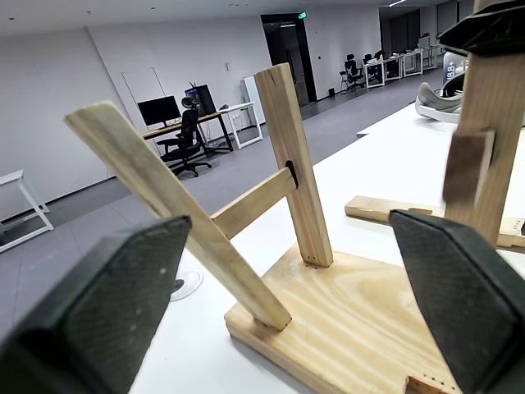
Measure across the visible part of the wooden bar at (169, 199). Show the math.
Physical size ≈ 20.8 cm
Opposite edges: (84, 108), (287, 323)
Size in pixels = √((287 - 84)² + (323 - 108)²) = 296 px
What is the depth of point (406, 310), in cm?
21.0
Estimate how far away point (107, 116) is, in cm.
12.6
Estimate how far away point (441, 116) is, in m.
0.68
